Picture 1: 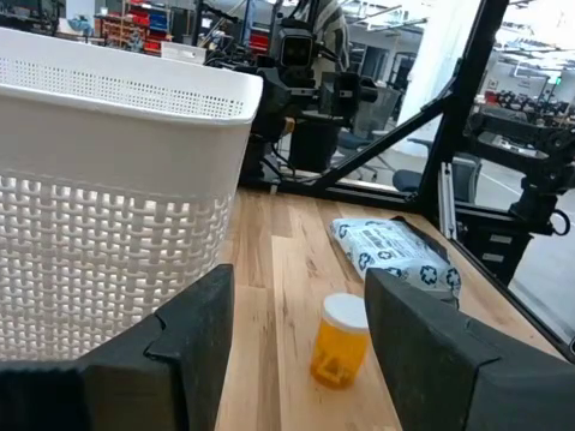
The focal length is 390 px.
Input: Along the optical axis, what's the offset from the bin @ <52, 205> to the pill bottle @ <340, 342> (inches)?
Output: Close to 7.5 in.
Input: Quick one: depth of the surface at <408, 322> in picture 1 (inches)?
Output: Close to 3.1 in.
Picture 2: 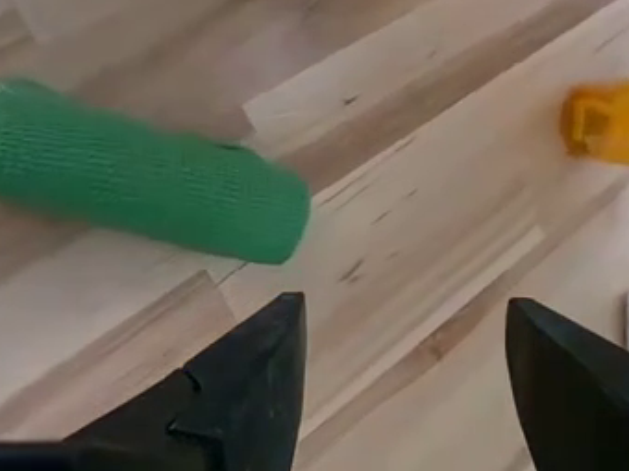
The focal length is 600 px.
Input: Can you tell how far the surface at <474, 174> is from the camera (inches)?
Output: 10.6 in.
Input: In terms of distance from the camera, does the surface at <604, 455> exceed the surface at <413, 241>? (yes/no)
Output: No
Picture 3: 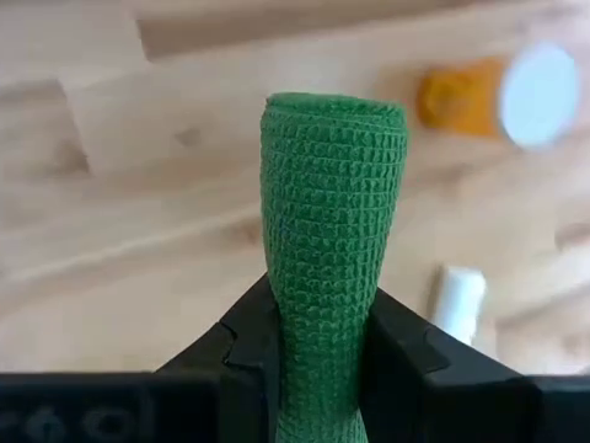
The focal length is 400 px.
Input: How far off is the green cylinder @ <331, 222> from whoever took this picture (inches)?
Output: The camera is 3.0 in from the green cylinder @ <331, 222>.
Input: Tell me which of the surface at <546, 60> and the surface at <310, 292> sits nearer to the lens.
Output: the surface at <310, 292>
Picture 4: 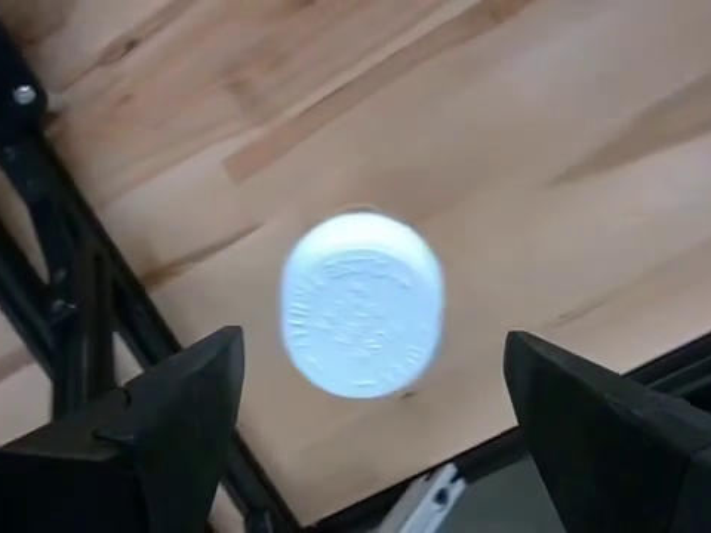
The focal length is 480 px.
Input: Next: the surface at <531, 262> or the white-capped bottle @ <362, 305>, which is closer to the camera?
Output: Closer: the white-capped bottle @ <362, 305>
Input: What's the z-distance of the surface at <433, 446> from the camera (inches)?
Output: Maybe 12.0 in.
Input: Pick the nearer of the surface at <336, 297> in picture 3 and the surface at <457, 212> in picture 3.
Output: I'd say the surface at <336, 297> in picture 3.
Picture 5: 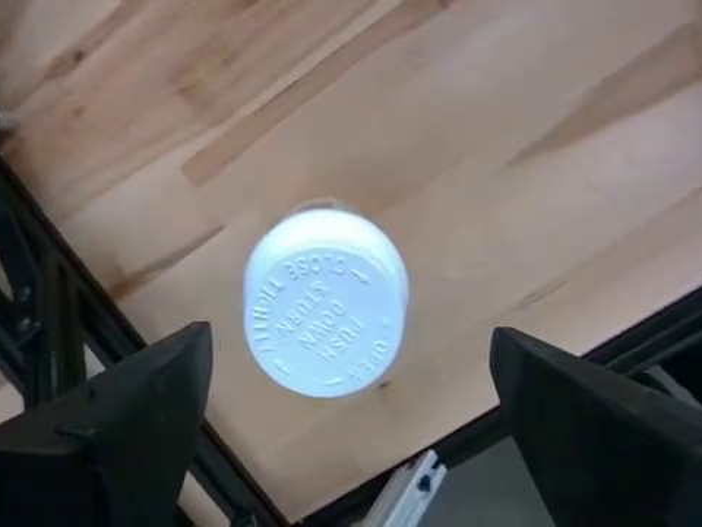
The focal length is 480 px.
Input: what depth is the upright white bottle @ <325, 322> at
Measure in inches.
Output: Roughly 5.9 in.
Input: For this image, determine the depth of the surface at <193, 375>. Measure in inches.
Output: Roughly 3.6 in.
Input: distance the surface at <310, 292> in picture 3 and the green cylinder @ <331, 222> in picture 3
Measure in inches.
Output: Close to 0.6 in.
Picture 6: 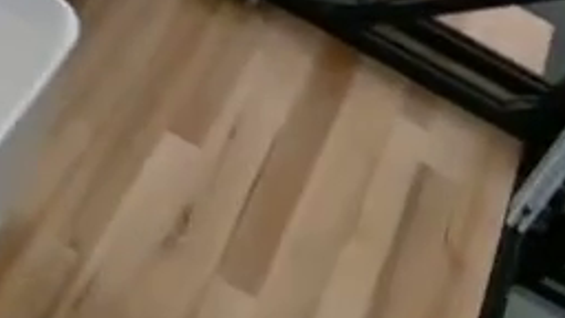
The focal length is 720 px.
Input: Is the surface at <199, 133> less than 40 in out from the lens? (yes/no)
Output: Yes
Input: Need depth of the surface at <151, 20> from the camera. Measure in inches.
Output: Close to 27.1 in.
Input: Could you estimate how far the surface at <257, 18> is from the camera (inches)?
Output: Roughly 29.3 in.
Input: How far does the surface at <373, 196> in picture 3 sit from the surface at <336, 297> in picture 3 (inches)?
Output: Straight line: 0.8 in.
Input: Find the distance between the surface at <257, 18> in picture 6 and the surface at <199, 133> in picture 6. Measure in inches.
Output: It's about 6.3 in.
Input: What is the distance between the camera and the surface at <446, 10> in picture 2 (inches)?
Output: About 9.7 in.
